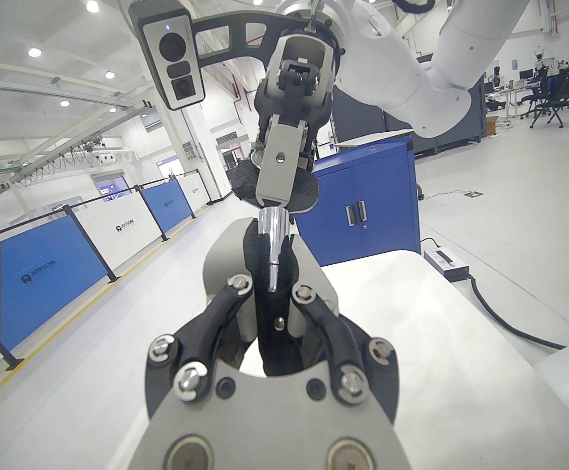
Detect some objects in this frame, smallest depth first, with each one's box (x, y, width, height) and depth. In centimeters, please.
1. blue metal cabinet: [295, 138, 125, 128]; 106.2 cm
2. white power supply box: [424, 247, 45, 35]; 121.9 cm
3. white barrier panel: [76, 193, 85, 76]; 327.4 cm
4. dark gray cabinet: [332, 56, 154, 98]; 328.9 cm
5. cardboard box: [486, 116, 12, 19]; 350.6 cm
6. blue barrier panel: [142, 180, 50, 53]; 450.1 cm
7. white barrier panel: [178, 173, 32, 39]; 555.1 cm

